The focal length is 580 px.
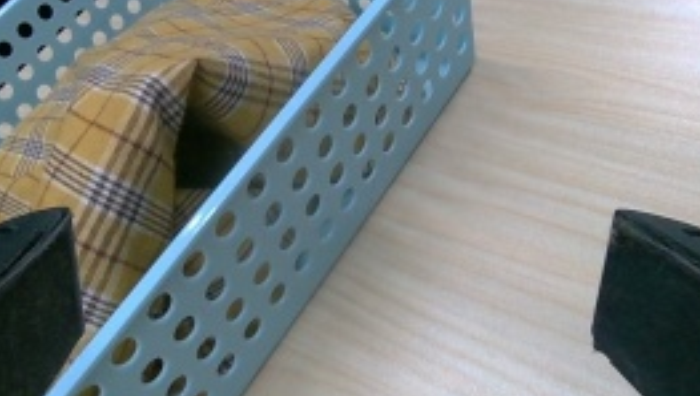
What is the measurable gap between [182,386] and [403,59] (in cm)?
13.9

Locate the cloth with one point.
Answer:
(158, 118)

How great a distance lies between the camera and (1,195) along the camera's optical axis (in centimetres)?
21.6

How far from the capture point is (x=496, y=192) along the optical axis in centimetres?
23.4

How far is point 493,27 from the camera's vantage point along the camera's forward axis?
288 millimetres

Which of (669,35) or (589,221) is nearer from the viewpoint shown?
(589,221)

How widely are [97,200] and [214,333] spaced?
2.27 inches

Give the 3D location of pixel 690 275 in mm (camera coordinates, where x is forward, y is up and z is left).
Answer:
(78, -10, -42)

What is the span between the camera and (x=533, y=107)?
0.254 metres

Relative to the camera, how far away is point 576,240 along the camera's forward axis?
214 millimetres

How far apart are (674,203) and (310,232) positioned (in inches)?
4.96

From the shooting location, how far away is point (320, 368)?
209 mm

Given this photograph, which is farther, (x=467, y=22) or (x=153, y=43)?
(x=467, y=22)

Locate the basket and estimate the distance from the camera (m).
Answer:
(357,139), 0.216 m

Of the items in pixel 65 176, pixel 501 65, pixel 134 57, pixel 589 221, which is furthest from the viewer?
pixel 501 65

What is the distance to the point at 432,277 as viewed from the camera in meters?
0.219

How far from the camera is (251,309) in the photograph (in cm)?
19.3

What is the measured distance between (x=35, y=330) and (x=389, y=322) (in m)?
0.152

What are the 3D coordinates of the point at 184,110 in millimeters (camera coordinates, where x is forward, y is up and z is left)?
(178, 28, 52)
